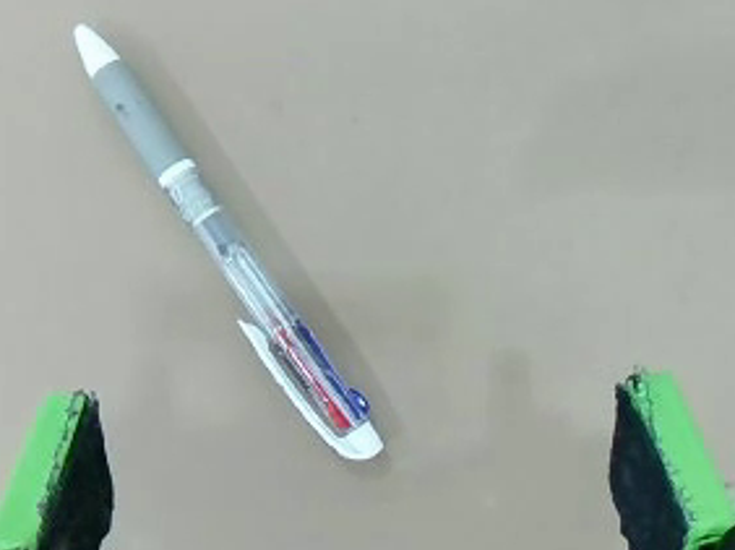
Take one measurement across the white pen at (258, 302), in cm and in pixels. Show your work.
Real span ≈ 13.6 cm
Edge pixels: (76, 46), (369, 458)
Span in the image = √((369 - 76)² + (458 - 46)²) = 506 px
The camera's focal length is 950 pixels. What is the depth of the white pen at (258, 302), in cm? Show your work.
Depth = focal length × real span / span in the image = 950 × 13.6 / 506 = 25.5 cm
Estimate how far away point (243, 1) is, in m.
0.257
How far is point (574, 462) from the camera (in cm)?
23.2
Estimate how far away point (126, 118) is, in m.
0.252
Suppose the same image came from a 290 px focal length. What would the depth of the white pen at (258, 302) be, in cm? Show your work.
Depth = focal length × real span / span in the image = 290 × 13.6 / 506 = 7.8 cm
